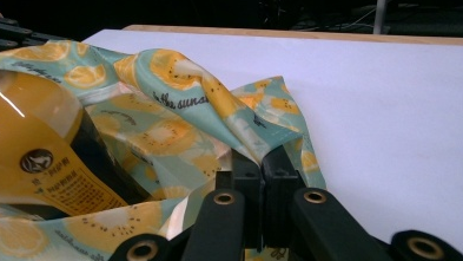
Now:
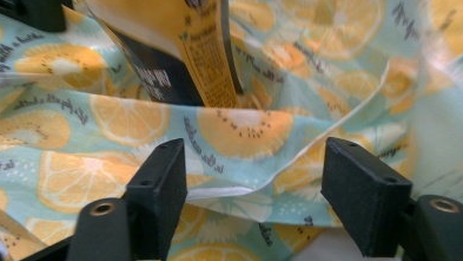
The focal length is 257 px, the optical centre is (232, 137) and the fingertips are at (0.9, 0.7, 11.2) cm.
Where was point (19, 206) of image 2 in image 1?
out of view
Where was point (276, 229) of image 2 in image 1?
out of view
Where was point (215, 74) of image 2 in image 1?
[93, 204]
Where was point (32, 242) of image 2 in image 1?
out of view
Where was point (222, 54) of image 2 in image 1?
[96, 186]
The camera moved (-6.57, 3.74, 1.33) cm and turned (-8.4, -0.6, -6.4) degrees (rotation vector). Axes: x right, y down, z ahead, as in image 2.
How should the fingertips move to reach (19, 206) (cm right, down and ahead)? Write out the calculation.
In image 1: out of view, so can't triangulate
Depth by eye ≈ 10.6 cm
Right of the camera = (x − centre x) × depth ÷ focal length = (19 − 232) × 10.6 ÷ 257 = -8.8 cm
Down from the camera = (y − centre y) × depth ÷ focal length = (206 − 137) × 10.6 ÷ 257 = 2.8 cm
Offset = (right, down, depth) − fingertips = (-8.8, 2.8, 10.6) − (0.9, 0.7, 11.2) = (-9.7, 2.1, -0.6) cm
If I closed now, would that point be between the fingertips? no
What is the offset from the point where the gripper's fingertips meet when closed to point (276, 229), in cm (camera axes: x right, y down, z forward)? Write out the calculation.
In image 1: out of view, so can't triangulate
Depth by eye ≈ 12.9 cm
Right of the camera = (x − centre x) × depth ÷ focal length = (276 − 232) × 12.9 ÷ 257 = 2.2 cm
Down from the camera = (y − centre y) × depth ÷ focal length = (229 − 137) × 12.9 ÷ 257 = 4.6 cm
Offset = (right, down, depth) − fingertips = (2.2, 4.6, 12.9) − (0.9, 0.7, 11.2) = (1.3, 3.9, 1.7) cm
If I closed now, would that point be between the fingertips? no
